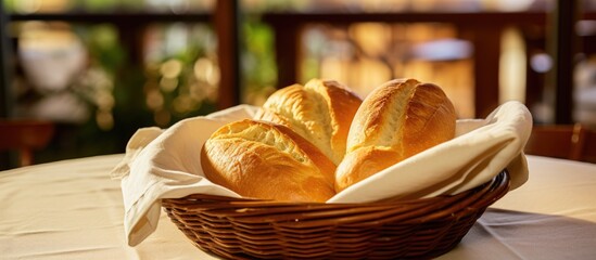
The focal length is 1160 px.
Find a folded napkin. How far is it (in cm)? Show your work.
Location: (404, 179)
Opposite edges: (114, 176), (521, 153)
Size in the image = √((521 - 114)² + (176 - 153)²) = 408 px
True size ≈ 30.4 cm
Distance = focal length · true size / size in the image = 1160 · 30.4 / 408 = 86.4 cm
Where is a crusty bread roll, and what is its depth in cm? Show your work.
Location: (267, 163)
Opposite edges: (203, 146), (333, 180)
Size in the image = √((333 - 203)² + (180 - 146)²) = 134 px
True size ≈ 10.4 cm
Distance = focal length · true size / size in the image = 1160 · 10.4 / 134 = 90.0 cm
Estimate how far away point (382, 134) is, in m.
0.90
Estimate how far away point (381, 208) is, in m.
0.81
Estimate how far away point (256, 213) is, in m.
0.81
